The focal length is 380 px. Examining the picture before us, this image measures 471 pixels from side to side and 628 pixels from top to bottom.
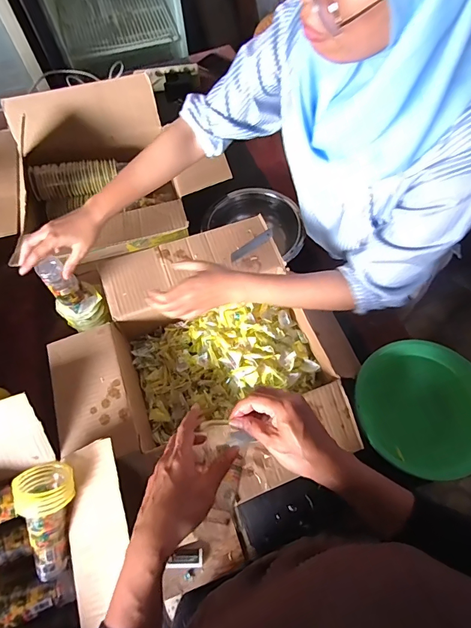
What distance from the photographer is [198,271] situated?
1.921 ft

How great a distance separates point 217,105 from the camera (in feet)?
1.889

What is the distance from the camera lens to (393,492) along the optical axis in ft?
1.303

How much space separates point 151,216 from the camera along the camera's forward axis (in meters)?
0.769

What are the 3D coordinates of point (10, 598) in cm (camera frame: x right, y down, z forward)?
(-30.6, 38.7, 52.4)

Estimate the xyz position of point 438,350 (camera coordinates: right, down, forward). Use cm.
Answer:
(36.9, 6.7, 70.0)

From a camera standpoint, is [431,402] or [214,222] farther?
[214,222]

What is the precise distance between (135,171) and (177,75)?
734mm

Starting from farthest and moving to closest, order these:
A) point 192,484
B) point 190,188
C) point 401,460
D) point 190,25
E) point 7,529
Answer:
point 190,25 > point 190,188 > point 401,460 > point 7,529 > point 192,484

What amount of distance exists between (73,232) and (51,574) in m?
0.491

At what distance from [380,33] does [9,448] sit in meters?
0.689

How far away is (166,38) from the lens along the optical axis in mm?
1332

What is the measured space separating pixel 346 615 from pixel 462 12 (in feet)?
1.566

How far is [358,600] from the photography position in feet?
0.859

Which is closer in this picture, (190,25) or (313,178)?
(313,178)

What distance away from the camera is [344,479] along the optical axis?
1.291 ft

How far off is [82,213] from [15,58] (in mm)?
925

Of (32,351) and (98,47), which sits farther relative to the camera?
(98,47)

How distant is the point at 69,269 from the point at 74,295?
0.222 ft

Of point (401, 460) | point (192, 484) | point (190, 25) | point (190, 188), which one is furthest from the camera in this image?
point (190, 25)

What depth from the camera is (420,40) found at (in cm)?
34.0

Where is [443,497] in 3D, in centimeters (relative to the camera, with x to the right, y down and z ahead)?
(70.3, 62.0, 130.4)

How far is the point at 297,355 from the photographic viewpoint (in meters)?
0.698
